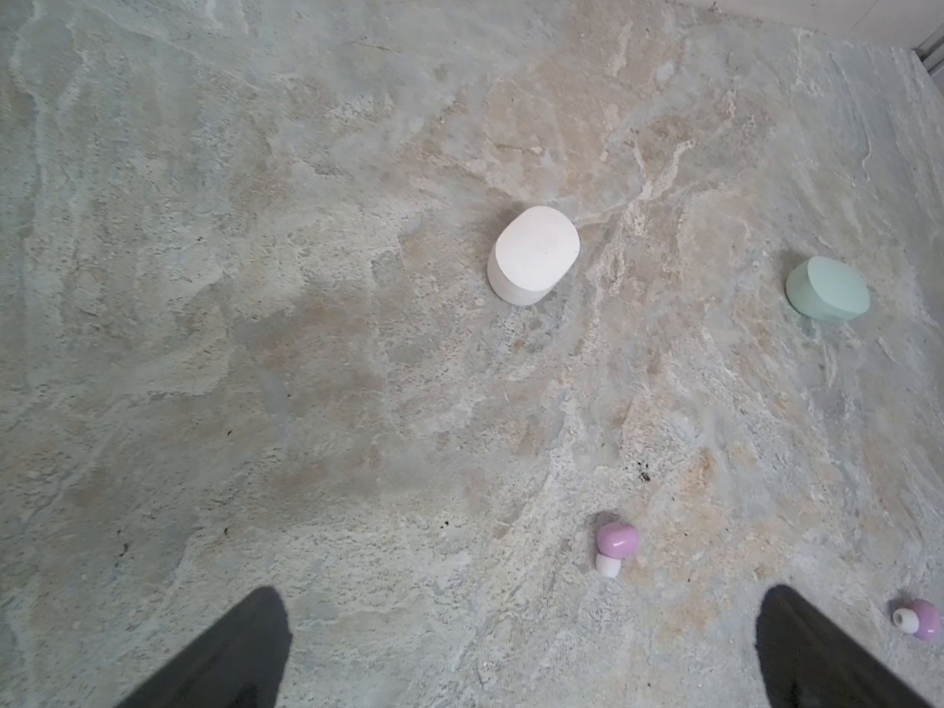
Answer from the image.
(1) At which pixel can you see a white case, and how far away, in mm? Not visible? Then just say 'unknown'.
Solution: [532, 255], 261 mm
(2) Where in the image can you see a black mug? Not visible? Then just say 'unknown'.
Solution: unknown
